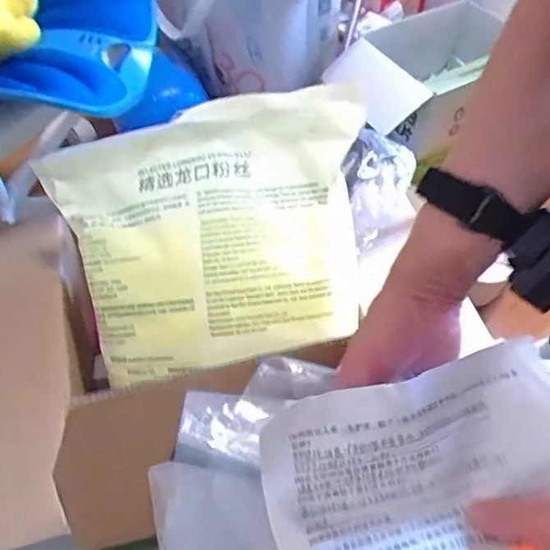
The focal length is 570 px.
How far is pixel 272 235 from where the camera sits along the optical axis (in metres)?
0.509

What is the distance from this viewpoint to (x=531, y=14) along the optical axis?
12.87 inches

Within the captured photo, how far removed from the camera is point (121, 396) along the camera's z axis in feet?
1.220

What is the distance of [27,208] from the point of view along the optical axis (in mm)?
949

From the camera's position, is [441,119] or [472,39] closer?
[441,119]

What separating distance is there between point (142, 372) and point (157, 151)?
8.11 inches

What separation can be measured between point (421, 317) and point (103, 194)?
340 millimetres

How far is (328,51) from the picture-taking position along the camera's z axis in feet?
3.781

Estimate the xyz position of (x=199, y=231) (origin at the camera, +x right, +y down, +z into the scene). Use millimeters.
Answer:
(-67, -38, 508)

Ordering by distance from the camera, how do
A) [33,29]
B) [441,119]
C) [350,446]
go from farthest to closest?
[441,119] > [33,29] > [350,446]

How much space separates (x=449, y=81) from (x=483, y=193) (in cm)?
73.7

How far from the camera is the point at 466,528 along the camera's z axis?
0.337 meters

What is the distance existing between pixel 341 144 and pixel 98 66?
0.332 metres

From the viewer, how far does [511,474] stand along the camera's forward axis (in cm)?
33.6

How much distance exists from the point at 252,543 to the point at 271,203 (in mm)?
291

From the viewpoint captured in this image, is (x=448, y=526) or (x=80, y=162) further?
(x=80, y=162)

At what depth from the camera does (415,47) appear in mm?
1151

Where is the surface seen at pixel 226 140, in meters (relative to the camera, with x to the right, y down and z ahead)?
(-0.045, -0.124, 0.527)

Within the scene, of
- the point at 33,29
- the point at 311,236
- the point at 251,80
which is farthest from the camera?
the point at 251,80

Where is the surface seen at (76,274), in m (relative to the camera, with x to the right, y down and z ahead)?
(-0.211, 0.000, 0.606)

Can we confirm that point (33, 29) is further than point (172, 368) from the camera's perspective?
Yes

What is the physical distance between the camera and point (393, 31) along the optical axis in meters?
1.129

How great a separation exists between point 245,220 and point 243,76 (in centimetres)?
71.8
